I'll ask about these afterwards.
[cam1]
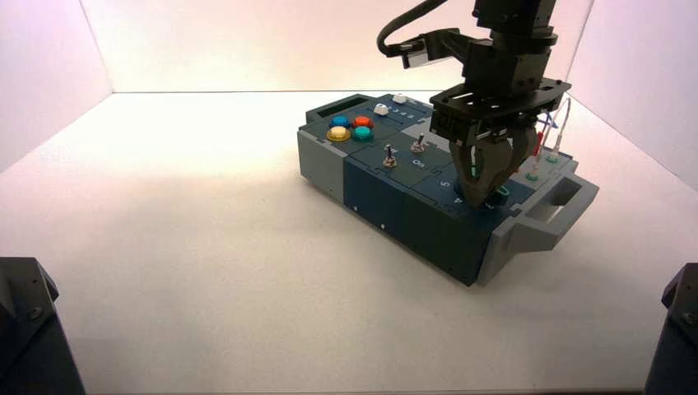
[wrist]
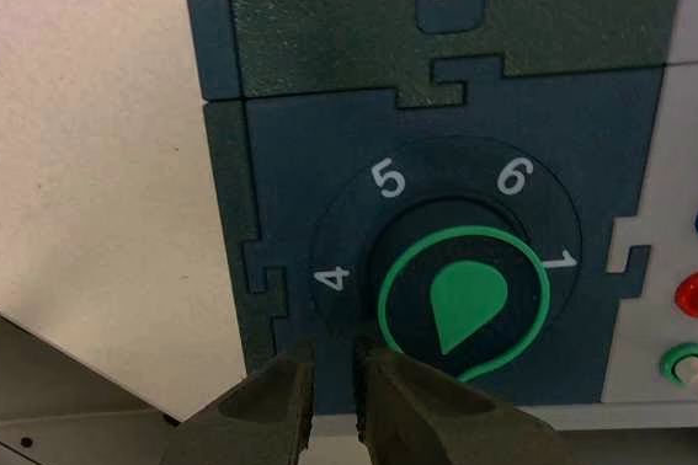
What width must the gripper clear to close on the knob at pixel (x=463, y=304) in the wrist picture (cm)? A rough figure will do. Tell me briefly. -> Somewhere near 4 centimetres.
